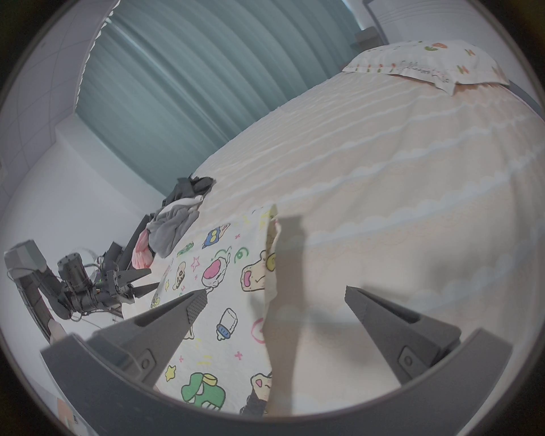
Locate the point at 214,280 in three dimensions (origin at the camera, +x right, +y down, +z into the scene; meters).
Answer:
(-0.066, 0.070, 0.153)

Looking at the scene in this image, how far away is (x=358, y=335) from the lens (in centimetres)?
8.2

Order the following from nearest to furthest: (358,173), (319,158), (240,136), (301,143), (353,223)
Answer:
(353,223)
(358,173)
(319,158)
(301,143)
(240,136)

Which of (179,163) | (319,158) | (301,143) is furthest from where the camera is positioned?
(179,163)

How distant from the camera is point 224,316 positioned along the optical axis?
0.399 ft

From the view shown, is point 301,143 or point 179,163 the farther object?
point 179,163

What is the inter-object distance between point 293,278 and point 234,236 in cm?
8.3

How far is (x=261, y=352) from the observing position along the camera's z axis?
88mm

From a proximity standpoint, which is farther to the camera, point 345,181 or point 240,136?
point 240,136

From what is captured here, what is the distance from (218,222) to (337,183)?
250 millimetres

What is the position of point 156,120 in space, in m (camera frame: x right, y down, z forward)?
(-1.326, -1.127, 1.215)

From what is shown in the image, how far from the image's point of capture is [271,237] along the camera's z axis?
146 millimetres

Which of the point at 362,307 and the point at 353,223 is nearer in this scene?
the point at 362,307

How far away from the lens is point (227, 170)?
1.788ft

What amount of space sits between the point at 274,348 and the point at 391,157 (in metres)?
0.251

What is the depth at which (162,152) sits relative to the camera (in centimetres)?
154.8

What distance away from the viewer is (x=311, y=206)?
0.610 feet

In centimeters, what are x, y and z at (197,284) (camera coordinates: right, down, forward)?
(-9.6, 8.5, 16.7)

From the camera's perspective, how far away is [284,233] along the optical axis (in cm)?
18.8

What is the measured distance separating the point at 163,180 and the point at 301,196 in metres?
2.483

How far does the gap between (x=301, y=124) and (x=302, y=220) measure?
1.176 feet

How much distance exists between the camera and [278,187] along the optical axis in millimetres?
257

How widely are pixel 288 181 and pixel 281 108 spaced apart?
2.831ft
